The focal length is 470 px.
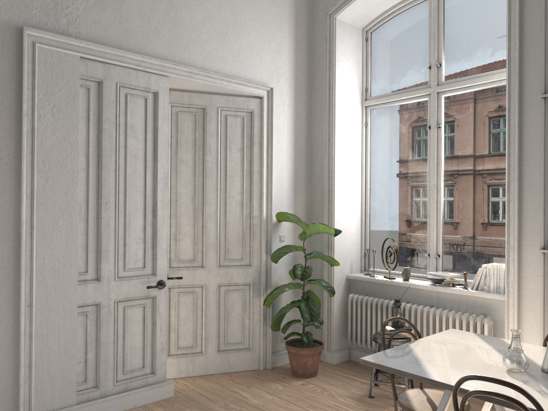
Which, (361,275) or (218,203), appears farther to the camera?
(361,275)

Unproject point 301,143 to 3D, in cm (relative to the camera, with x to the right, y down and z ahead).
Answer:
(31, -74, 529)

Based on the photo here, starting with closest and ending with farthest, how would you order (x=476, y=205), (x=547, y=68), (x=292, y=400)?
(x=547, y=68)
(x=292, y=400)
(x=476, y=205)

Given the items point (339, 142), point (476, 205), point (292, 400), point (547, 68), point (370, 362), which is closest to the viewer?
point (370, 362)

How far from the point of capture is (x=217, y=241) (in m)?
4.76

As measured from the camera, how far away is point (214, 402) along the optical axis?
13.3ft

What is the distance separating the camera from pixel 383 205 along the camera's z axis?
17.2ft

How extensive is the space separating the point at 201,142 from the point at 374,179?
1982 millimetres

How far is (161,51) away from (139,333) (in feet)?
7.99

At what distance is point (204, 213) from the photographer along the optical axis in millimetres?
4726

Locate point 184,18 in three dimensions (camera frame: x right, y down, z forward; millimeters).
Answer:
(-804, -1720, 4282)

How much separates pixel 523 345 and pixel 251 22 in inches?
148

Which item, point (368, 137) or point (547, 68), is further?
point (368, 137)

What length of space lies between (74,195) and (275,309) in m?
2.39

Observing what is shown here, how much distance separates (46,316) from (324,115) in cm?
332

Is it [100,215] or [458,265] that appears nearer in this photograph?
[100,215]

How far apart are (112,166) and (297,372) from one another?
2.61 meters

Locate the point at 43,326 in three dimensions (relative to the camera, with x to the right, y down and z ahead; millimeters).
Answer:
(-1693, 859, 3479)

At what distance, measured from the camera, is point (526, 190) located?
12.1ft

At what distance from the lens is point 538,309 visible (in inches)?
142

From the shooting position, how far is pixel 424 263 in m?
4.88

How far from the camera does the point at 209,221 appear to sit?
4.73m

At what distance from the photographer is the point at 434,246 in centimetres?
474
